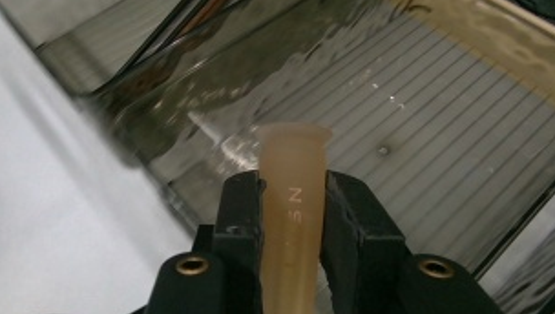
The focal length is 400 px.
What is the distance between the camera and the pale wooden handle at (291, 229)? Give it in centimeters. 8.6
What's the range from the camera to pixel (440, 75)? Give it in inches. 11.5
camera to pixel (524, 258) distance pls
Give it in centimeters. 22.5
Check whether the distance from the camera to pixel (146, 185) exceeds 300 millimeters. No.
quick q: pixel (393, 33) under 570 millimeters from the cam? Yes.
